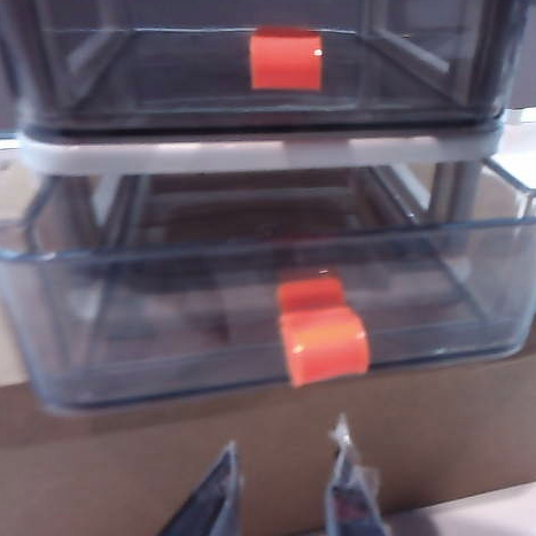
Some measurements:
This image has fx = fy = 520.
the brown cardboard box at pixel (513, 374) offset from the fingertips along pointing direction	2.8 inches
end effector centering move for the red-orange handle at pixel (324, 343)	0.2 inches right, 0.3 inches up
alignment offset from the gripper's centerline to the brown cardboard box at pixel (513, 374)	2.7 inches right, 1.5 inches down
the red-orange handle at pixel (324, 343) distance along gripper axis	1.1 inches
